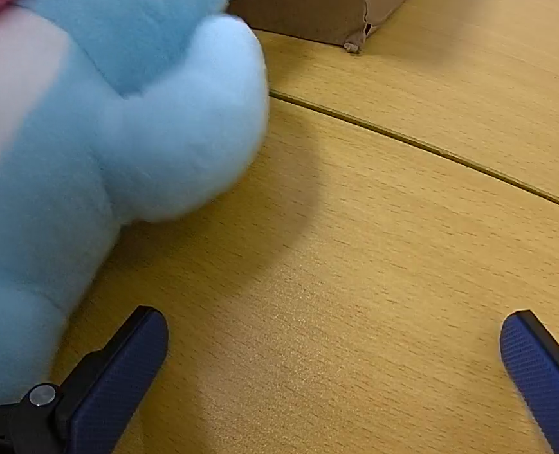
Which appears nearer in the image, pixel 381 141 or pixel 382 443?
pixel 382 443

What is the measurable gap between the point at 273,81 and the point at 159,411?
6.37 inches

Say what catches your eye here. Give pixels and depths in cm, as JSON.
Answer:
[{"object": "light blue plush", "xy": [71, 148], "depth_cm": 9.7}]

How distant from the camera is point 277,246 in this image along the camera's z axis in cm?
14.7

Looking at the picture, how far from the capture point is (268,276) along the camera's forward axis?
0.141 meters

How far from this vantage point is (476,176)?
15.3 cm

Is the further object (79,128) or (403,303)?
(403,303)

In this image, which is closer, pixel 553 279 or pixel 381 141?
pixel 553 279

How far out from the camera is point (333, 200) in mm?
155

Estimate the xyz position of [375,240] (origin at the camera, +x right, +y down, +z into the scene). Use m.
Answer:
(0.035, 0.005, 0.144)

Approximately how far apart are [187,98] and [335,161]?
0.257 ft

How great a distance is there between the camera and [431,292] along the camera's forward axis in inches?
5.13

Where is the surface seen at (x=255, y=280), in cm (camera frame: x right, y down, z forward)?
(-0.9, 1.9, 14.1)

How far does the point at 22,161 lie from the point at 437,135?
16.3cm

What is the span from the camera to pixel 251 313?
0.135 metres

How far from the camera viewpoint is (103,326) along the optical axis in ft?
0.450

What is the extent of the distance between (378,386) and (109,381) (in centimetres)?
7.9

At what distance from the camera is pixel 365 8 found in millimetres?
182
